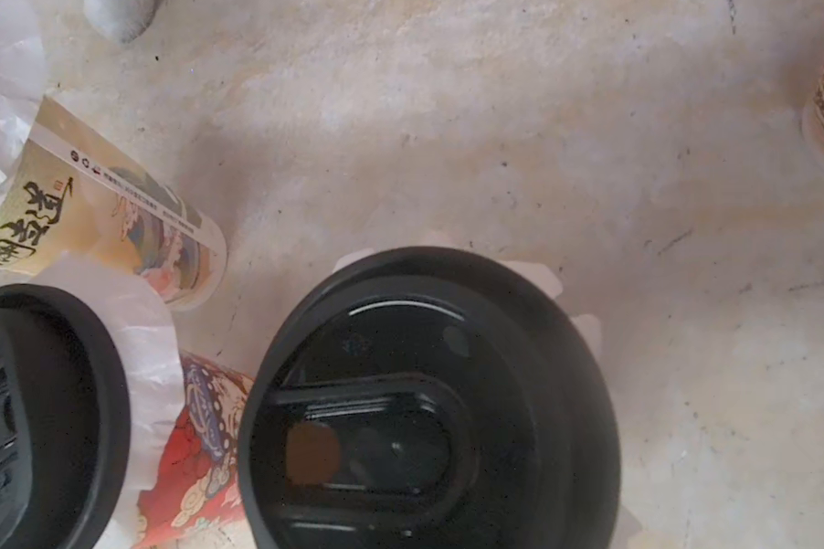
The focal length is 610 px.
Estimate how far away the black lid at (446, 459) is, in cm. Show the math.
Physical size ≈ 7.8 cm
Edges: (251, 523), (610, 406)
Size in pixels = sqrt((610 - 251)^2 + (523 - 406)^2) = 378 px
Distance from the camera = focal length * physical size / size in pixels = 610 * 7.8 / 378 = 12.6 cm
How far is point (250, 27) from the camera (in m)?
0.411
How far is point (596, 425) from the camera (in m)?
0.120
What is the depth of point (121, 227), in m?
0.297
